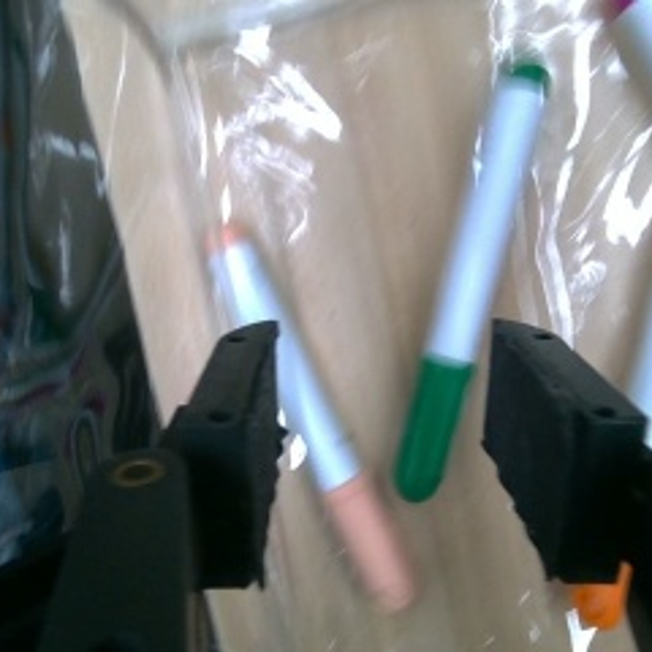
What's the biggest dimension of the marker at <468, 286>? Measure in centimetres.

roughly 14.1 cm

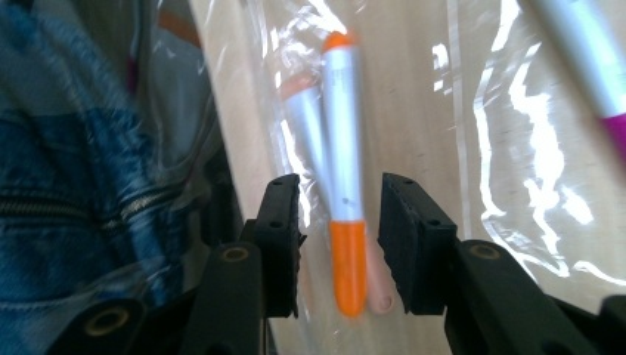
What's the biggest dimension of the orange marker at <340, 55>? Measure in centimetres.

roughly 15.0 cm

